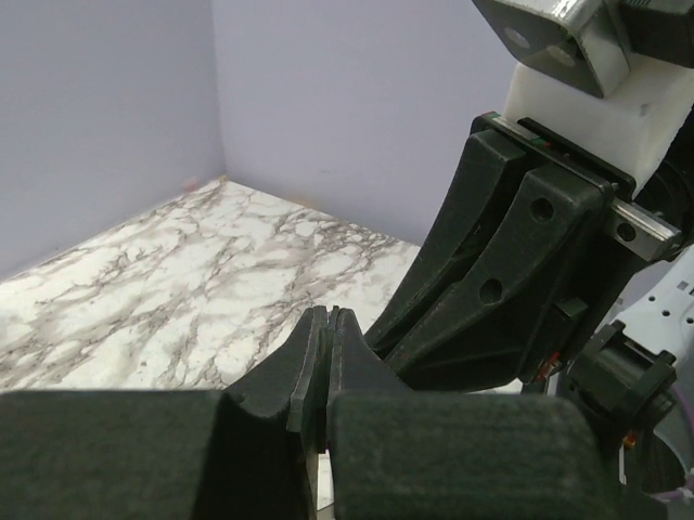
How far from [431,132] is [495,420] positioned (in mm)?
732

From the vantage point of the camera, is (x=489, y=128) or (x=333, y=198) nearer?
(x=489, y=128)

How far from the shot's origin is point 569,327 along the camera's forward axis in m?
0.16

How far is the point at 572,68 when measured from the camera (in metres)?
0.12

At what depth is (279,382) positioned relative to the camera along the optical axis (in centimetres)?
8.2

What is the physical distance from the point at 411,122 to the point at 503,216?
2.005 feet

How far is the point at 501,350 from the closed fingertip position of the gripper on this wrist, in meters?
0.08

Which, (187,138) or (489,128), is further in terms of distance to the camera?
(187,138)

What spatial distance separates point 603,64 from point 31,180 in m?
0.73

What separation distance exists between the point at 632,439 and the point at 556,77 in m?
0.52

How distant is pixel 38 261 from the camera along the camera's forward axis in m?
0.65

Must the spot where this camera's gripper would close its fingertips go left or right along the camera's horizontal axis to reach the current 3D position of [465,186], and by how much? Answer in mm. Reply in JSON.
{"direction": "right", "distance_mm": 49}

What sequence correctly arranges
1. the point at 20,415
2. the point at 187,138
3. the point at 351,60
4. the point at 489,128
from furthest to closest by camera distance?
the point at 187,138 → the point at 351,60 → the point at 489,128 → the point at 20,415

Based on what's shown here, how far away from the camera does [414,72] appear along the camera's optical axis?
2.224ft

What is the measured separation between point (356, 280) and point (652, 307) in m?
0.40

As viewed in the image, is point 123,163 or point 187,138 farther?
point 187,138

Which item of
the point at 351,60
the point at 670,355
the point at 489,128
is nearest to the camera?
the point at 489,128

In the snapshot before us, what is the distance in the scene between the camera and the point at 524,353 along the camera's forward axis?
0.17m

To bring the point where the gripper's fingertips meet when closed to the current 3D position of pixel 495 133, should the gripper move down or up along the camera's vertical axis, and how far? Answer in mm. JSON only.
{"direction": "up", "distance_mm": 66}

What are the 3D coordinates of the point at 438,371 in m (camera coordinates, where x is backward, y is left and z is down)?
(-0.179, -0.037, 0.045)

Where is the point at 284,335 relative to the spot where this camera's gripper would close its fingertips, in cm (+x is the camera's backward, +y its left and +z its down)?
(-42.5, 8.2, 7.6)

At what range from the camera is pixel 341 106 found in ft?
2.51

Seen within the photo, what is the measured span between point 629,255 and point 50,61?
2.390 ft

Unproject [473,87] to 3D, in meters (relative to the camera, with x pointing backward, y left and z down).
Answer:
(-0.648, -0.188, -0.273)

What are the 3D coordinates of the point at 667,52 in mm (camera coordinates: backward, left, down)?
(-110, -83, -56)

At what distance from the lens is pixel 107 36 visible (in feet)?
2.09

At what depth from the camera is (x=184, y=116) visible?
81.9 centimetres
